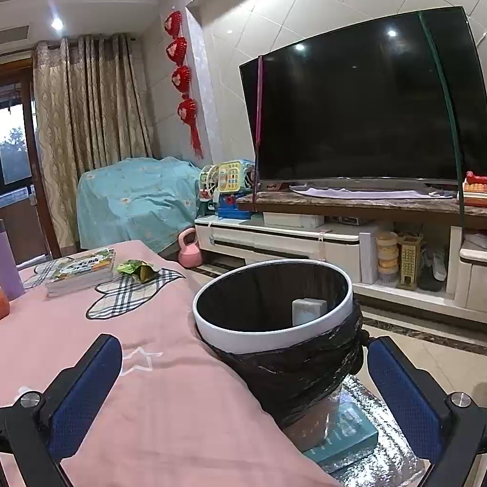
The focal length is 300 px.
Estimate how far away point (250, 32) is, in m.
1.506
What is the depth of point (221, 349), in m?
0.299
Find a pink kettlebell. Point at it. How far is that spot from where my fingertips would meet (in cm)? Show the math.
Where the fingertips would meet: pixel (245, 332), depth ≈ 12.9 cm
Pink kettlebell: pixel (189, 256), depth ≈ 194.4 cm
Ahead = object depth - fingertip depth = 194.4 - 12.9 = 181.5 cm
Right of the fingertips ≈ -35.2 cm
Down from the fingertips ≈ -0.1 cm
Total distance = √(ahead² + right² + down²) = √(181.5² + (-35.2)² + (-0.1)²) = 184.9 cm
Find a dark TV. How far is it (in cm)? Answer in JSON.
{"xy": [355, 102], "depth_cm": 107.3}
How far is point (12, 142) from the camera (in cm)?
281.3
